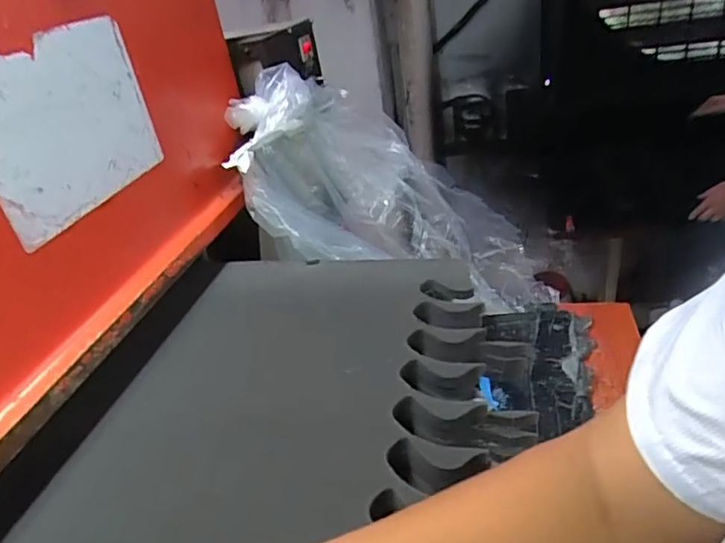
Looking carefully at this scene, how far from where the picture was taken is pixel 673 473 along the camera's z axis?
279 mm

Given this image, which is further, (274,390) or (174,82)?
(174,82)

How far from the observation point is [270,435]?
52.7 centimetres

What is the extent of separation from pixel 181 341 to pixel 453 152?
155.7 centimetres

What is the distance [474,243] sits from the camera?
100.2 centimetres

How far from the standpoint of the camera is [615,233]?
1.418 m

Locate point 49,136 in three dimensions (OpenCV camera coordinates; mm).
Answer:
(-290, -125, 509)

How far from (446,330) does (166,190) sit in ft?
1.307

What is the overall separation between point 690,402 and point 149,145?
0.602 metres

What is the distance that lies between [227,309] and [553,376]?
394 millimetres

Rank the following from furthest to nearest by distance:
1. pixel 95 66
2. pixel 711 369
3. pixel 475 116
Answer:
pixel 475 116 → pixel 95 66 → pixel 711 369

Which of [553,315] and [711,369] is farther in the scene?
[553,315]

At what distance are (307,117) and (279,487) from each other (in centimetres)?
54.4

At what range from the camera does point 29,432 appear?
0.469 meters

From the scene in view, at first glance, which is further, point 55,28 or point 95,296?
point 95,296

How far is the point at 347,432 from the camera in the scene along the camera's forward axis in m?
0.524

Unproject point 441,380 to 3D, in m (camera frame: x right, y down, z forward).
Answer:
(0.078, 0.108, 0.543)

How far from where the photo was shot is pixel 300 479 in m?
0.492

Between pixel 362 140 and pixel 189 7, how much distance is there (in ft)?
1.091

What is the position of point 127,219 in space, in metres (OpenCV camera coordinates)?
(-0.286, -0.063, 0.670)

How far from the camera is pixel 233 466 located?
19.84 inches

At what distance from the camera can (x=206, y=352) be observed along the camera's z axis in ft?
2.012

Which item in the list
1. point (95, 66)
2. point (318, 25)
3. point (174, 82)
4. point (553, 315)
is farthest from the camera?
point (318, 25)
